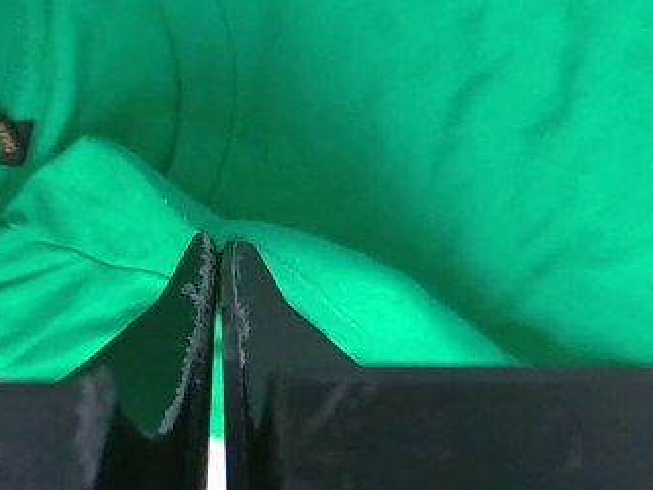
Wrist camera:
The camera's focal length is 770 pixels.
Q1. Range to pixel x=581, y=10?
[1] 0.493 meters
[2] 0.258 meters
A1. [2]

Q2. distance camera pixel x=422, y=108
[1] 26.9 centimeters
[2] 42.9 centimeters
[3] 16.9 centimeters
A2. [1]

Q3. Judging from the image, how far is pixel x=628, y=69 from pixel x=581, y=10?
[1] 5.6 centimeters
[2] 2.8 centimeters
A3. [2]

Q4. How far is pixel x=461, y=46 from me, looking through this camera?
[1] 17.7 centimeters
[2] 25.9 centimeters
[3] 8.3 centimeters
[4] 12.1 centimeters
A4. [2]

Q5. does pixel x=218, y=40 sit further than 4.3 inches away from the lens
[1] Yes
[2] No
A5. [1]

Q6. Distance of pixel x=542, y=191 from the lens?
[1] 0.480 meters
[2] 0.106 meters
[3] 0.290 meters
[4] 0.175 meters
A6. [3]

